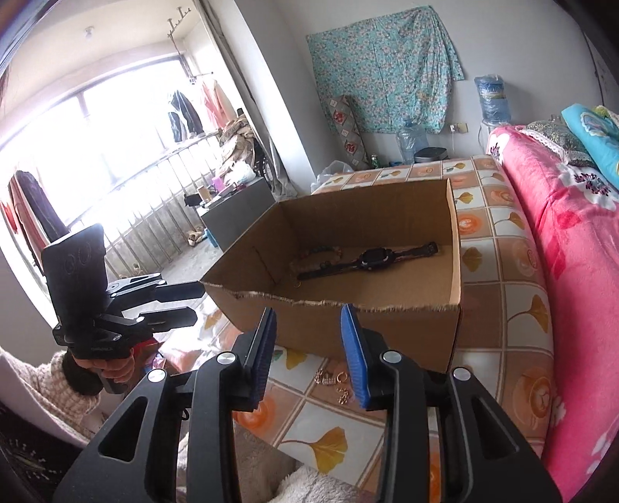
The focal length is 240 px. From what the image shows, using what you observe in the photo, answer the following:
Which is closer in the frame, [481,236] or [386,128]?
[481,236]

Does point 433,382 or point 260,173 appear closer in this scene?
point 433,382

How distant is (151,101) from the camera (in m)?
1.801

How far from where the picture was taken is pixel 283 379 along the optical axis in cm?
25.9

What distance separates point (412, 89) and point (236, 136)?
5.403ft

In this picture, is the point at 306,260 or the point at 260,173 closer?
the point at 306,260

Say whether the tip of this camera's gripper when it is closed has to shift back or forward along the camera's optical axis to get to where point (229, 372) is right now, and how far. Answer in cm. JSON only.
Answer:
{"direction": "back", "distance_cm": 5.9}

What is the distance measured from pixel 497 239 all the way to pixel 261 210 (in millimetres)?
1645

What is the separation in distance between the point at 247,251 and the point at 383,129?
205.2 centimetres

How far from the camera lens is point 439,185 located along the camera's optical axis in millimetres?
273

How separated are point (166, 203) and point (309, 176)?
1599mm

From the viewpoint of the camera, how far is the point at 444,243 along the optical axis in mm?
321

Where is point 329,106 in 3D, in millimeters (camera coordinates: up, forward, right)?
(1340, 1838, 203)

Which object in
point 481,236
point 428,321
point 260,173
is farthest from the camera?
point 260,173

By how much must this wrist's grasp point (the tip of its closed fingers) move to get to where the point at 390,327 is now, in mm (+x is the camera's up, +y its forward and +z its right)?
(-15, 30, 59)

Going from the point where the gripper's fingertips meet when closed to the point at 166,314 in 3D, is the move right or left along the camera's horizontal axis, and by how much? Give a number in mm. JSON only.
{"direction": "left", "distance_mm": 115}

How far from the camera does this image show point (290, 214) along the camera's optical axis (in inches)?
17.08

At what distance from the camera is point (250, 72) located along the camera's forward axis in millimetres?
1489

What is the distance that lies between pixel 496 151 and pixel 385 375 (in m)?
0.847

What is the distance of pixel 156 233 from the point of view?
2.200m

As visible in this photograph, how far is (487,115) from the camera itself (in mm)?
1186

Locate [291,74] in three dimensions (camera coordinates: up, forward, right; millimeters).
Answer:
(1563, 1619, -130)

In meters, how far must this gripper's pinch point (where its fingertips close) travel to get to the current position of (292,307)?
0.074

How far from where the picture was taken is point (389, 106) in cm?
170.1

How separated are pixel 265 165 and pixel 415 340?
87.91 inches

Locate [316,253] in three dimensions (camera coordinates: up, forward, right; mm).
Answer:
(5, 447, 18)

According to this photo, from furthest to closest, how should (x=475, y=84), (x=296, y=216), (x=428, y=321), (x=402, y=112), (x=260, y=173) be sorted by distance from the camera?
(x=260, y=173), (x=402, y=112), (x=475, y=84), (x=296, y=216), (x=428, y=321)
